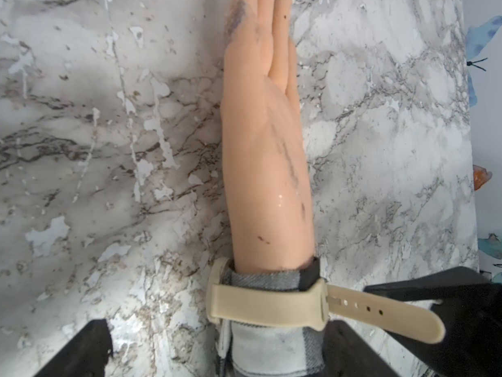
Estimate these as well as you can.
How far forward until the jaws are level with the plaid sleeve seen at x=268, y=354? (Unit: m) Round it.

Around 0.02m to go.

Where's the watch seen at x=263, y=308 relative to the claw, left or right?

Should be right.

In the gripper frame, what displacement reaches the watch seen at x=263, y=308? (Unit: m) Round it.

The gripper should go 0.02m right, 0.02m down and 0.02m forward.

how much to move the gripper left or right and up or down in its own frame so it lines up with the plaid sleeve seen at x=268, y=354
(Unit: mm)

Move 26mm right and 42mm down.

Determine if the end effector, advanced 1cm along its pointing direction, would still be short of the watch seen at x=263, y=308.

yes

